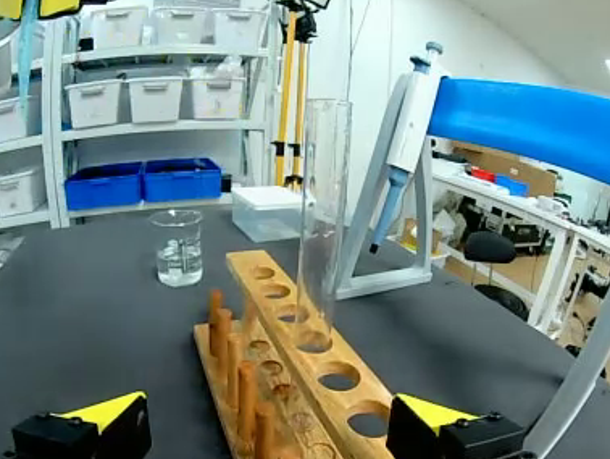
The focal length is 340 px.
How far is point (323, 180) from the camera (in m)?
0.146
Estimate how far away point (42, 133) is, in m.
1.331
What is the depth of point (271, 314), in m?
0.208
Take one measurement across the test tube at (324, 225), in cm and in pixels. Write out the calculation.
True size ≈ 1.9 cm
Opposite edges: (302, 223), (343, 228)
Apparent size = √((343 - 302)² + (228 - 223)²) = 41 px
